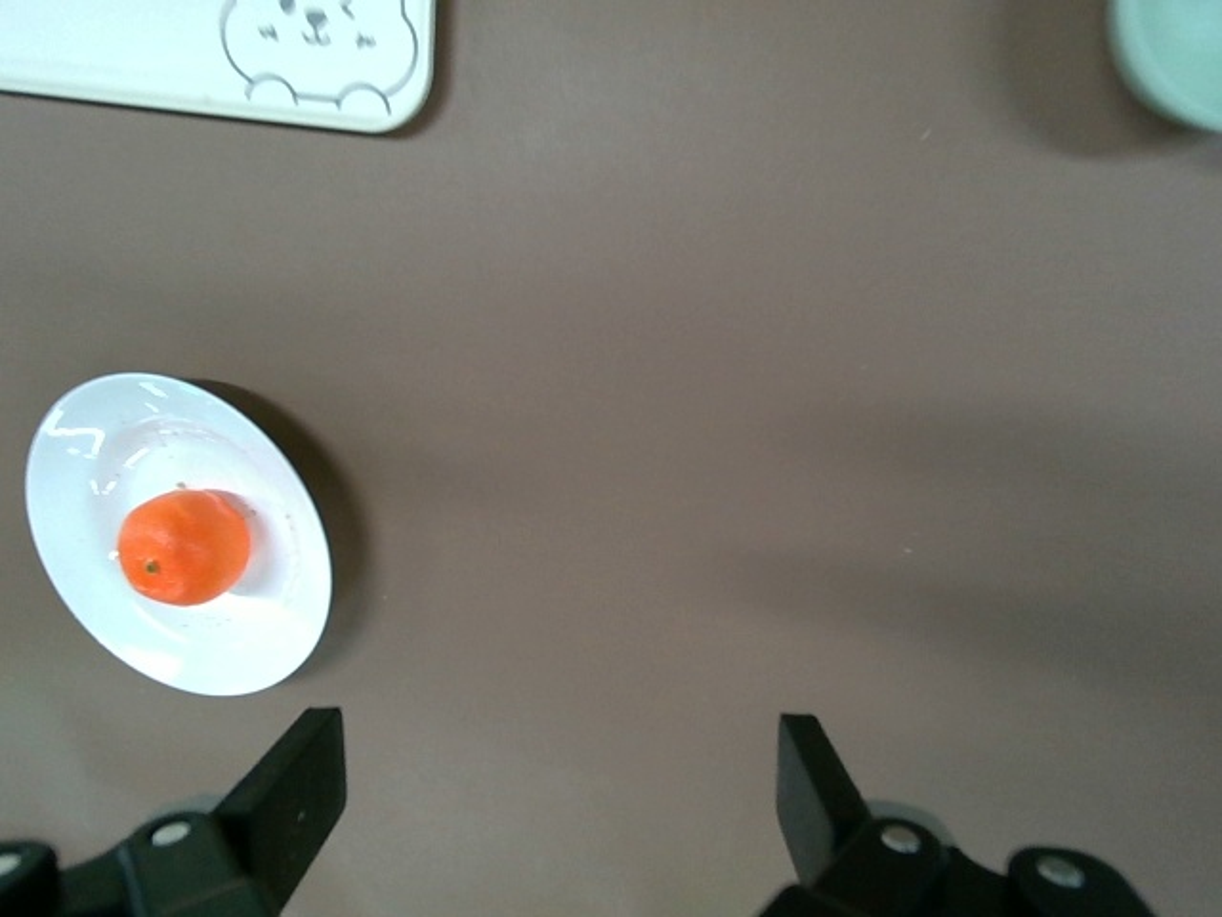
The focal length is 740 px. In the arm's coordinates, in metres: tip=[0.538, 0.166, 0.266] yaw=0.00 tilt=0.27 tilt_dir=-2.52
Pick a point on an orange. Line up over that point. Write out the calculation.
Orange: pixel (184, 543)
Going straight down, the gripper lands at: (696, 440)
Error right in the image ~ -0.304 m
Error up in the image ~ -0.064 m
Image right, in the arm's axes = (cos(yaw), sin(yaw)) = (cos(0.00), sin(0.00)) = (1.000, 0.000)
Image up, in the arm's axes = (-sin(yaw), cos(yaw)) = (0.000, 1.000)
Move = error right * image right + error up * image up = -0.304 * (1.000, 0.000) + (-0.064) * (0.000, 1.000) = (-0.304, -0.064) m
New position = tip + move = (0.538, 0.166) + (-0.304, -0.064) = (0.234, 0.102) m
Distance to move = sqrt((-0.304)**2 + (-0.064)**2) = 0.311 m
Lined up before the move (within 0.02 m)? 0.311 >= 0.02, so no
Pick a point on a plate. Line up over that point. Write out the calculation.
Plate: pixel (128, 438)
Going straight down, the gripper lands at: (696, 440)
Error right in the image ~ -0.370 m
Error up in the image ~ -0.010 m
Image right, in the arm's axes = (cos(yaw), sin(yaw)) = (cos(0.00), sin(0.00)) = (1.000, 0.000)
Image up, in the arm's axes = (-sin(yaw), cos(yaw)) = (0.000, 1.000)
Move = error right * image right + error up * image up = -0.370 * (1.000, 0.000) + (-0.010) * (0.000, 1.000) = (-0.370, -0.010) m
New position = tip + move = (0.538, 0.166) + (-0.370, -0.010) = (0.168, 0.156) m
Distance to move = sqrt((-0.370)**2 + (-0.010)**2) = 0.370 m
Lined up before the move (within 0.02 m)? 0.370 >= 0.02, so no
